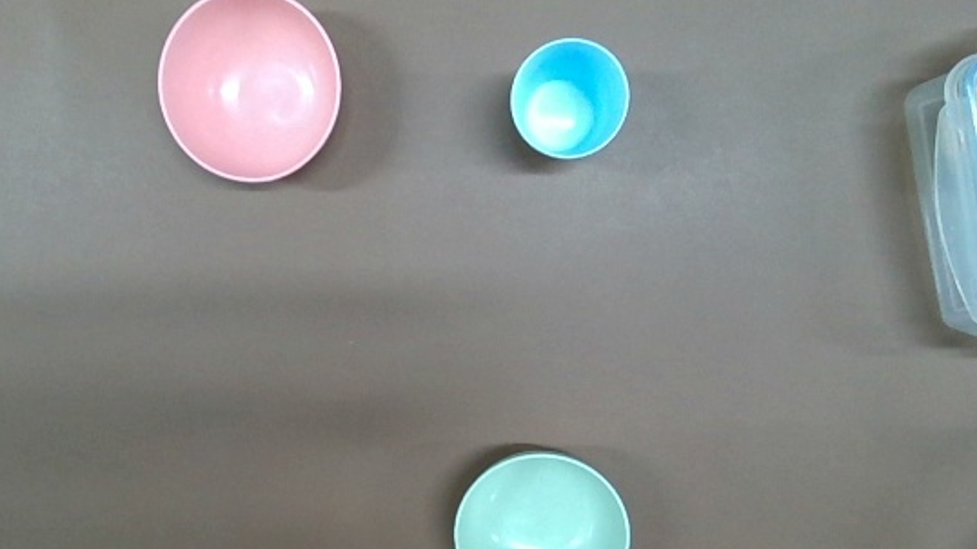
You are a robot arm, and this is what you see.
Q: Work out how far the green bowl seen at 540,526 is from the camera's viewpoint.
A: About 58.9 cm
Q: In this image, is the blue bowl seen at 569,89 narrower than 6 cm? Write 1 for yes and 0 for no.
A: 0
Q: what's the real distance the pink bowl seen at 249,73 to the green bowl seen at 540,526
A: About 43.1 cm
